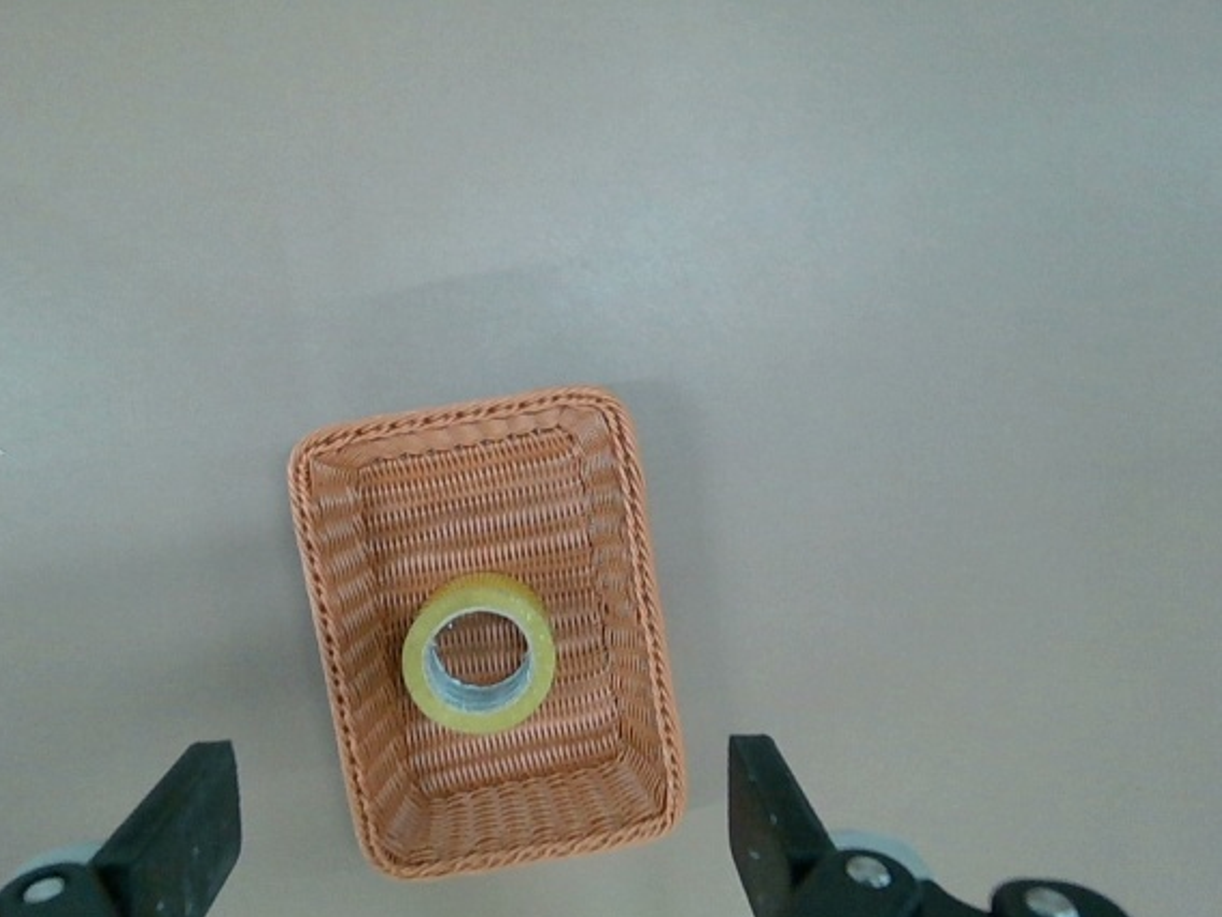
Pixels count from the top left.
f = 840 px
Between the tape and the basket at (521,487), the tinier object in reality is the tape.
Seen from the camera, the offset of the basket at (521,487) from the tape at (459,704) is 5 centimetres right, 16 centimetres up and 2 centimetres forward.
